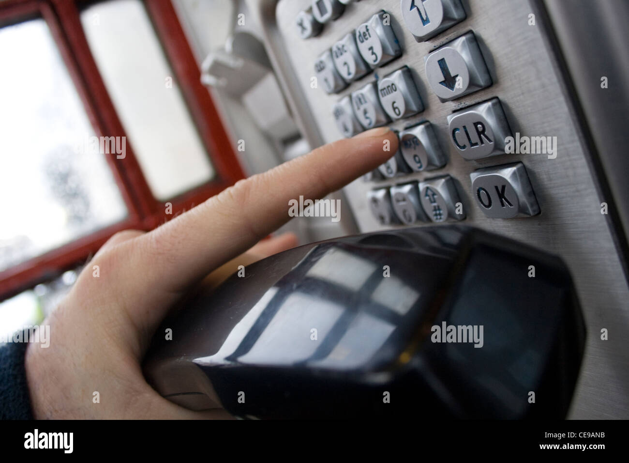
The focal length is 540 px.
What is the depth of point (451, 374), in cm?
10.6
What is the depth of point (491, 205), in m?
0.155
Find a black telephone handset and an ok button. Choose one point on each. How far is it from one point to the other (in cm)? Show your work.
Black telephone handset: pixel (381, 332), depth ≈ 11.1 cm
Ok button: pixel (504, 192), depth ≈ 15.0 cm
Gap in the image plane ≈ 5.0 cm
Depth gap = 15.0 - 11.1 = 3.9 cm
Straight-line distance = sqrt(gap in the image plane^2 + depth gap^2) = sqrt(5.0^2 + 3.9^2) = 6.3 cm
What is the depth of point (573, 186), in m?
0.135
